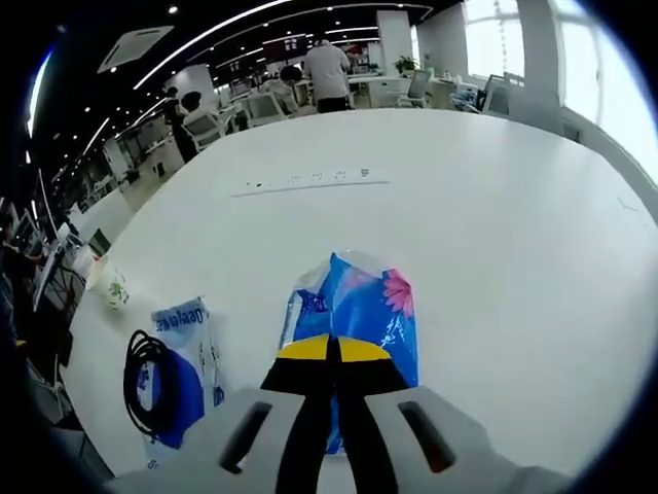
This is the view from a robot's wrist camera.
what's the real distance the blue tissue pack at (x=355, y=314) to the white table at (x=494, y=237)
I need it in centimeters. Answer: Close to 21.0 centimeters.
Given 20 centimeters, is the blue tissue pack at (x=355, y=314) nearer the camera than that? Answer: yep
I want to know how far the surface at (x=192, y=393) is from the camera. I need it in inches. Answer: Approximately 5.2 inches.
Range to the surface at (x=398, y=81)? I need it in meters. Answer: 2.129 meters or so.
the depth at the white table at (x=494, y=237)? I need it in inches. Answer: Roughly 8.4 inches.
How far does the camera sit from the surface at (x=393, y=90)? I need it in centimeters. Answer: The camera is 220.2 centimeters from the surface at (x=393, y=90).
